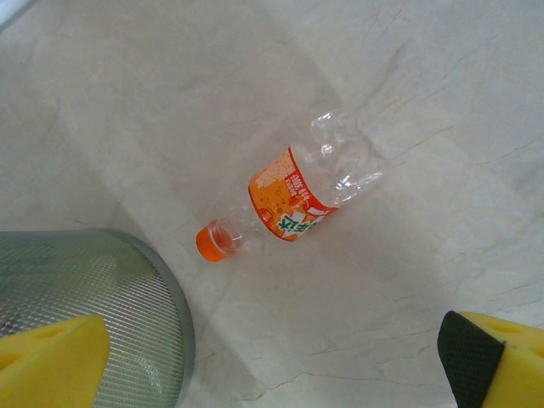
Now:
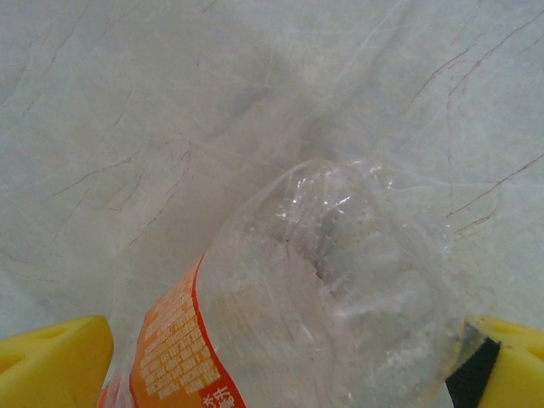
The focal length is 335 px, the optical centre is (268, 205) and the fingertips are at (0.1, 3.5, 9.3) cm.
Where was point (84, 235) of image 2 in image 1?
[217, 153]
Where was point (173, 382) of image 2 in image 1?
[273, 178]
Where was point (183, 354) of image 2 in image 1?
[280, 168]
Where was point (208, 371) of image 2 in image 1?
[290, 170]
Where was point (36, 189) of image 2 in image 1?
[200, 127]
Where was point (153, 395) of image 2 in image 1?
[261, 187]
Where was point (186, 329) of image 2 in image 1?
[284, 159]
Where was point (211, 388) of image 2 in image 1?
[290, 175]
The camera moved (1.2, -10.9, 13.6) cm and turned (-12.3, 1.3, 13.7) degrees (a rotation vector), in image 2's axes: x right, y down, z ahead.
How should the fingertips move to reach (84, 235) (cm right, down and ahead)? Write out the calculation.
Same point in image 1: (217, 153)
Lens distortion: small
Corrected for the turn = (217, 153) rotated by (12.3, -1.3, -13.7) degrees = (186, 92)
Disparity in y = 92 - 235 = -143 px
Pixels from centre = 92 - 205 = -113 px
Depth = (focal length · move down - pixels from centre · move ahead) / disparity = (335 · (-10.9) - (-113) · 13.6) / (-143) = (-3651.5 - (-1536.8)) / (-143) = -2114.7 / (-143) = 14.8 cm
Right of the camera = (x - centre x) · depth / focal length = (84 - 268) · 14.8 / 335 = -8.1 cm
Down from the camera = (y - centre y) · depth / focal length = (235 - 205) · 14.8 / 335 = 1.3 cm
Offset = (right, down, depth) - fingertips = (-8.1, 1.3, 14.8) - (0.1, 3.5, 9.3) = (-8.2, -2.2, 5.5) cm
Between the fingers? no
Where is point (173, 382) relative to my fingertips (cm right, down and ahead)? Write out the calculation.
Same point in image 1: (273, 178)
Lens distortion: small
Corrected for the turn = (273, 178) rotated by (12.3, -1.3, -13.7) degrees = (250, 104)
Disparity in y = 104 - 382 = -278 px
Pixels from centre = 104 - 205 = -101 px
Depth = (focal length · move down - pixels from centre · move ahead) / disparity = (335 · (-10.9) - (-101) · 13.6) / (-278) = (-3651.5 - (-1373.6)) / (-278) = -2277.9 / (-278) = 8.2 cm
Right of the camera = (x - centre x) · depth / focal length = (173 - 268) · 8.2 / 335 = -2.3 cm
Down from the camera = (y - centre y) · depth / focal length = (382 - 205) · 8.2 / 335 = 4.3 cm
Offset = (right, down, depth) - fingertips = (-2.3, 4.3, 8.2) - (0.1, 3.5, 9.3) = (-2.4, 0.8, -1.1) cm
Between the fingers? maybe
